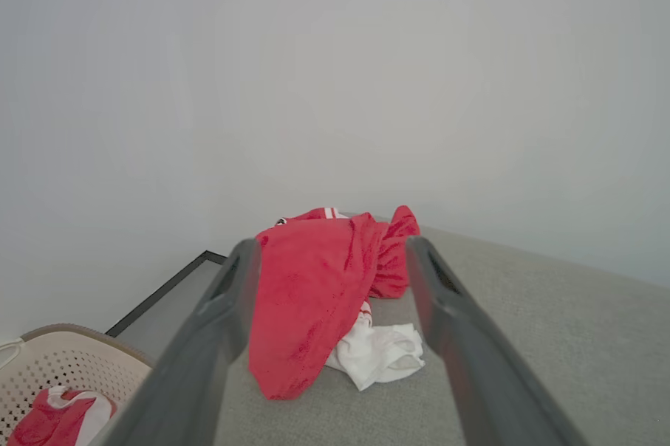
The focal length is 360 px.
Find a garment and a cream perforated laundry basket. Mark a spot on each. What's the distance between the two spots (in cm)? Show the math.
Garment: pixel (379, 351), depth: about 27.8 cm
Cream perforated laundry basket: pixel (66, 355), depth: about 57.5 cm
Gap across the image: about 48.7 cm
Depth gap = 57.5 - 27.8 = 29.7 cm
Straight-line distance = sqrt(gap across the image^2 + depth gap^2) = sqrt(48.7^2 + 29.7^2) = 57.0 cm
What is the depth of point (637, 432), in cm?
24.8
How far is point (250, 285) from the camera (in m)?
0.090
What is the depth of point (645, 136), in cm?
47.8
